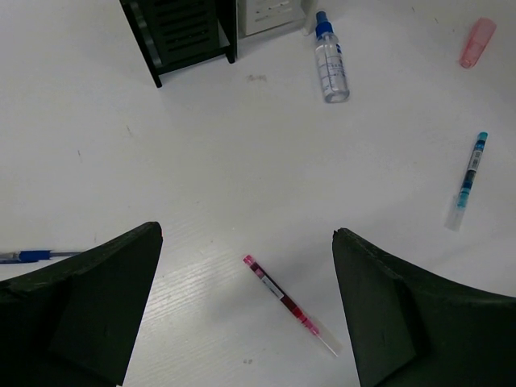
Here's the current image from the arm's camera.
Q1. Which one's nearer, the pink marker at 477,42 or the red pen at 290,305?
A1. Should be the red pen.

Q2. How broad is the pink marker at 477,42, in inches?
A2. About 1.0 in.

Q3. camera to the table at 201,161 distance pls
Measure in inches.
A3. Its depth is about 15.0 in.

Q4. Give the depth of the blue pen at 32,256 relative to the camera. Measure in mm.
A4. Depth: 337 mm.

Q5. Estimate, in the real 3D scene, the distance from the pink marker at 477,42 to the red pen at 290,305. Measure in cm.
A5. It comes to 44.1 cm.

